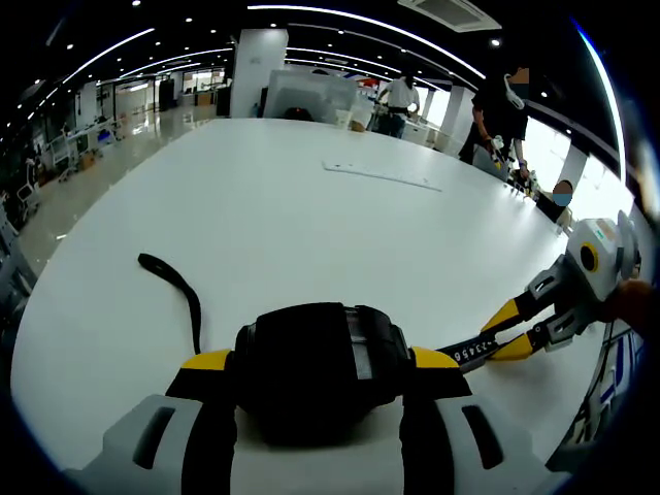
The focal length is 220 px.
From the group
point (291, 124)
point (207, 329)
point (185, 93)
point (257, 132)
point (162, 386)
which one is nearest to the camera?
point (162, 386)

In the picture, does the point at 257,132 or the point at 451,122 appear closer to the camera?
the point at 257,132

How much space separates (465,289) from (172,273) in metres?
0.331

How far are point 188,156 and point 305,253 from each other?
1.351ft

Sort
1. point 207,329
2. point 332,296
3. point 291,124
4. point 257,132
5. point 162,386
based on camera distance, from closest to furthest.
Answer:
1. point 162,386
2. point 207,329
3. point 332,296
4. point 257,132
5. point 291,124

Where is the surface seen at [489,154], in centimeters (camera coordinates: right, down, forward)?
(106.7, -63.3, 101.6)

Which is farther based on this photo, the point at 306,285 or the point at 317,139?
the point at 317,139

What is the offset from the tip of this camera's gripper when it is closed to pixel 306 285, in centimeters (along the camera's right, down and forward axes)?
(-2.1, -2.7, 8.4)

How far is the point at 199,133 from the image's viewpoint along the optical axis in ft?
1.863

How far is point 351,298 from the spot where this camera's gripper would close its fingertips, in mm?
85

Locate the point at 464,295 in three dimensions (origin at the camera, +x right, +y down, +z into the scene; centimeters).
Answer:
(17.2, 5.5, 22.6)

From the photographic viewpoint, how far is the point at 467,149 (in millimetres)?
1158

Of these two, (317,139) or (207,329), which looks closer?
(207,329)

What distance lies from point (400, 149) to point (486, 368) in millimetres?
793

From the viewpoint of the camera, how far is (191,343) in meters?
0.132

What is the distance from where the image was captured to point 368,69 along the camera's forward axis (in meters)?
4.432

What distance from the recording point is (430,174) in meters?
0.567

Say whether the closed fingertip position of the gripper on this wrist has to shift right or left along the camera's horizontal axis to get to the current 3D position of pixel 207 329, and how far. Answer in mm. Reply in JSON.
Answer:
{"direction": "left", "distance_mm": 97}

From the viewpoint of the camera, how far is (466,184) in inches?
24.28

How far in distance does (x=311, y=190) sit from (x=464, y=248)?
268 mm

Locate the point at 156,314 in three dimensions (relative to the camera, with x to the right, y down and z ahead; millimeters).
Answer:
(-146, 54, 139)

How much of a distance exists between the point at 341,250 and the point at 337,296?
0.215 ft

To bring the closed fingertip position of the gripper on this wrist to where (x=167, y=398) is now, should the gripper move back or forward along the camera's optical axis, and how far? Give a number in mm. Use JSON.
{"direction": "back", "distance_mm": 65}

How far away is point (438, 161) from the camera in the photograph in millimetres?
771

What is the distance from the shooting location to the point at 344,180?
393mm

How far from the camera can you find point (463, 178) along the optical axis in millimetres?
664

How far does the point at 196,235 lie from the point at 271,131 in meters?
0.556
